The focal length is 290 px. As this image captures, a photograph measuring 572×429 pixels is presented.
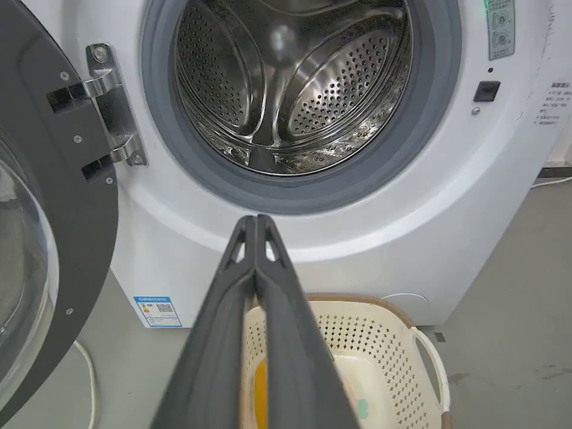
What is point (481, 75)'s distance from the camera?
0.313m

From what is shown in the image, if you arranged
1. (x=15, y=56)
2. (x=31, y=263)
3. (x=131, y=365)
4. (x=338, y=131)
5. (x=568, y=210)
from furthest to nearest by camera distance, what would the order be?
(x=568, y=210) > (x=338, y=131) > (x=131, y=365) > (x=31, y=263) > (x=15, y=56)

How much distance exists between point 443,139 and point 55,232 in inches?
17.25

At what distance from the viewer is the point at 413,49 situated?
317 mm

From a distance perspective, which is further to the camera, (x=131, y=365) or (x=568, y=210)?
(x=568, y=210)

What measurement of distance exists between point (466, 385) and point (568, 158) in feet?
2.963

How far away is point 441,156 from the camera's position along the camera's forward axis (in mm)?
373

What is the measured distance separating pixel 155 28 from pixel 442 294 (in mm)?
577

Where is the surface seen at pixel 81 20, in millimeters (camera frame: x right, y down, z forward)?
(-200, -190, 256)

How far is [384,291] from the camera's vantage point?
51.4 centimetres

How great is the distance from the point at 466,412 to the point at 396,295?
0.228 meters

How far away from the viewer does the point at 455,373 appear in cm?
56.1

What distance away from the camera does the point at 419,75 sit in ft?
1.090

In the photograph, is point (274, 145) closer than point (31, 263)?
No

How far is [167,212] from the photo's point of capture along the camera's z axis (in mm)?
405

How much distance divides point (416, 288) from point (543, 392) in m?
0.309

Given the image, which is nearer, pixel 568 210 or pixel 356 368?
pixel 356 368

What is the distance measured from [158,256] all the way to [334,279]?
0.286m

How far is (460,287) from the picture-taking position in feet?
1.699

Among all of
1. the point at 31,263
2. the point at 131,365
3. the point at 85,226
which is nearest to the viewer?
the point at 31,263

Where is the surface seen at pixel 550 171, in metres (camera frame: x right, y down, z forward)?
(0.876, -0.142, 0.998)

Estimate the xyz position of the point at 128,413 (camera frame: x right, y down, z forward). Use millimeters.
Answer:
(-279, 354, 490)

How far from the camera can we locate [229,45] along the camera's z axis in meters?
0.605
